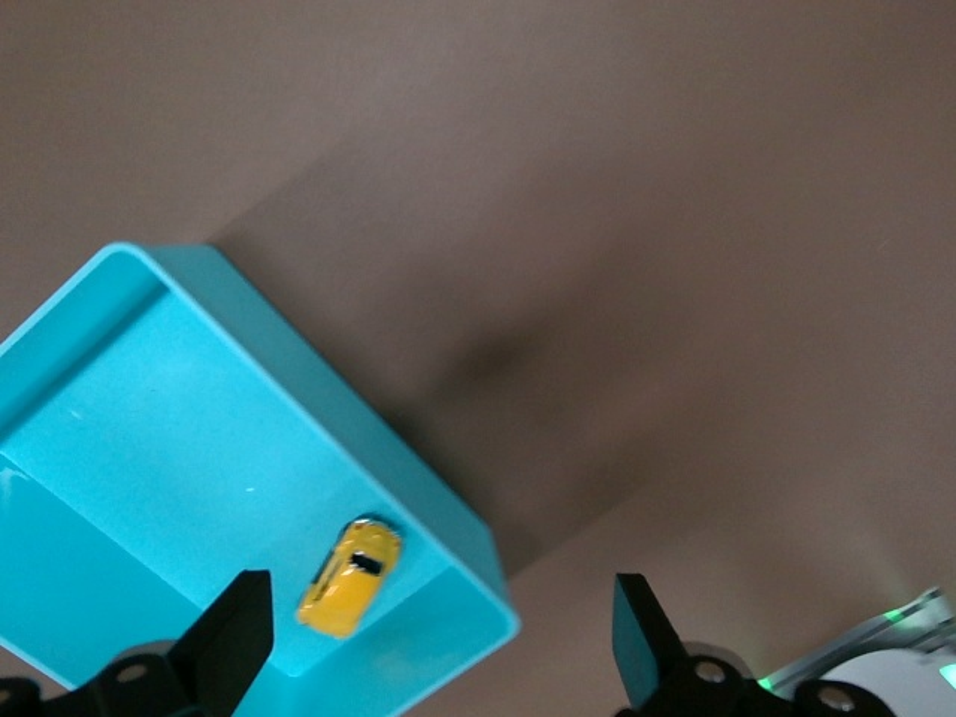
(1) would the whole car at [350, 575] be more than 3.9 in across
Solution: no
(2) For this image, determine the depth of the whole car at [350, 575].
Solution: 42 cm, roughly.
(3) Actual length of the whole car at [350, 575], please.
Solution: I'd say 10 cm.
